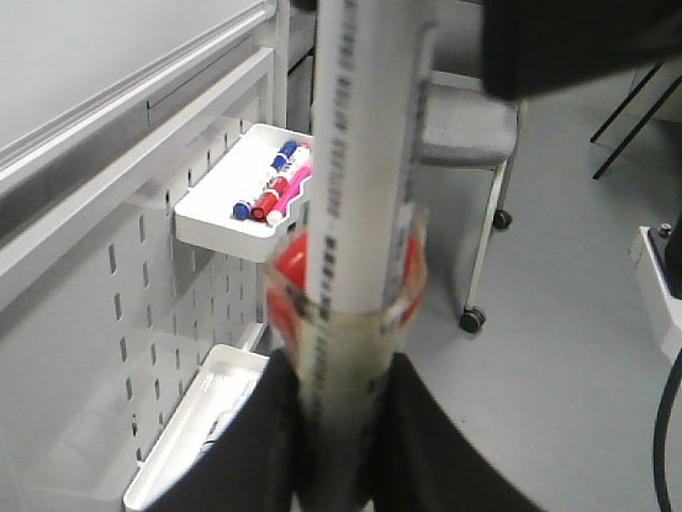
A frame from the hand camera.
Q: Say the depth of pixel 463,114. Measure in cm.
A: 153.3 cm
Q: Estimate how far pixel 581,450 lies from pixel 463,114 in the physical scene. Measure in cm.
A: 82.0 cm
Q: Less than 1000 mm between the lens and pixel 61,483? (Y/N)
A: Y
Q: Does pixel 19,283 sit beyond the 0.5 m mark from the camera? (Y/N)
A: N
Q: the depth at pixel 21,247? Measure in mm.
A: 312 mm
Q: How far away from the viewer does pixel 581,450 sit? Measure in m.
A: 1.288 m
